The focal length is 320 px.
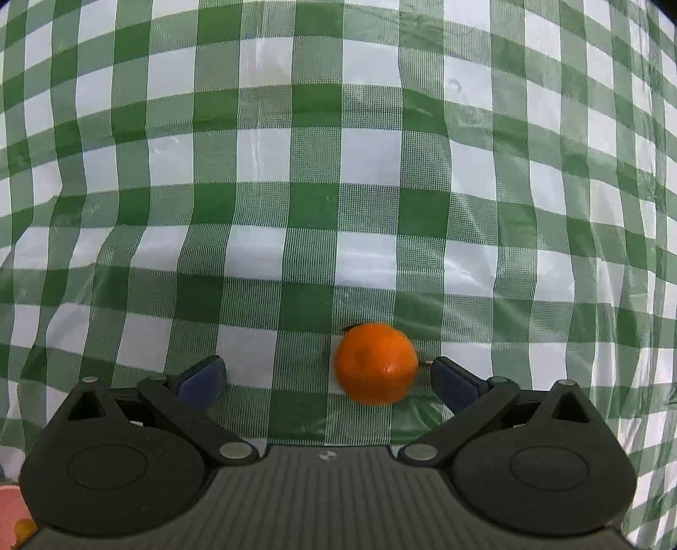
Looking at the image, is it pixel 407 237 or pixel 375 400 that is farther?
pixel 407 237

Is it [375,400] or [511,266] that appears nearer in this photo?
[375,400]

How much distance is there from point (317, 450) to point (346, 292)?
11.6cm

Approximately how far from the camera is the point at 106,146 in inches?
6.22

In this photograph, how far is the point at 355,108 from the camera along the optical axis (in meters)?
0.156

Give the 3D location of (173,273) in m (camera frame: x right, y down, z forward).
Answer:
(-0.091, -0.005, 0.168)

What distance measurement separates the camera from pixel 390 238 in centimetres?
17.3

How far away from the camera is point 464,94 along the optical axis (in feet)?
0.502

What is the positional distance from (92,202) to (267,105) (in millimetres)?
141

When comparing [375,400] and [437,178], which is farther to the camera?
[437,178]

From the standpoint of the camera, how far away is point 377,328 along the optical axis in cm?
14.4

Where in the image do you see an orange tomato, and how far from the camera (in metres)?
(374, 364), 0.134 metres

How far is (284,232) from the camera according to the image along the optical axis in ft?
0.574

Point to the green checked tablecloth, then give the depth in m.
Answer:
(339, 169), 0.167 m

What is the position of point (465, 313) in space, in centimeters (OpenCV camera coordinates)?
(7.9, 1.8, 17.1)

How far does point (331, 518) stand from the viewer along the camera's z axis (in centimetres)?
4.1

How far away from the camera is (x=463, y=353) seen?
0.166 meters

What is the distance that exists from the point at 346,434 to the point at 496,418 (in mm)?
95
